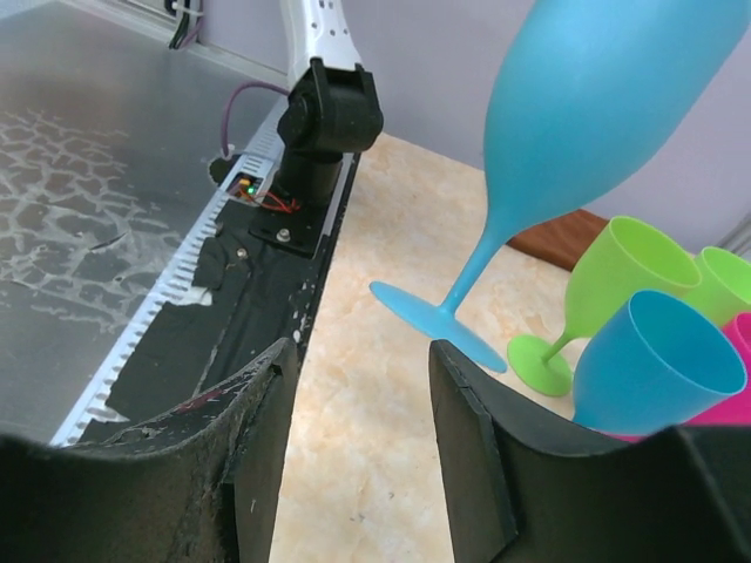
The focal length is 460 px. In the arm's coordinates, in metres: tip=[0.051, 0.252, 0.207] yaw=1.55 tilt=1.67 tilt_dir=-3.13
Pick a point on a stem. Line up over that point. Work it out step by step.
Stem: pixel (491, 243)
Where the gripper would land: (255, 538)
Gap right in the image ≈ 0.060 m
Gap up in the image ≈ 0.072 m
Image right, in the arm's axes = (cos(yaw), sin(yaw)) = (cos(1.55), sin(1.55)) = (0.021, 1.000)
Image up, in the arm's axes = (-sin(yaw), cos(yaw)) = (-1.000, 0.021)
Move = gap right · image right + gap up · image up = 0.060 · (0.021, 1.000) + 0.072 · (-1.000, 0.021) = (-0.071, 0.062) m
Target = tip + move = (0.051, 0.252) + (-0.071, 0.062) = (-0.020, 0.314) m
Distance to move = √((-0.071)² + 0.062²) = 0.094 m
Lined up before the move (within 0.02 m)? 0.094 ≥ 0.02, so no
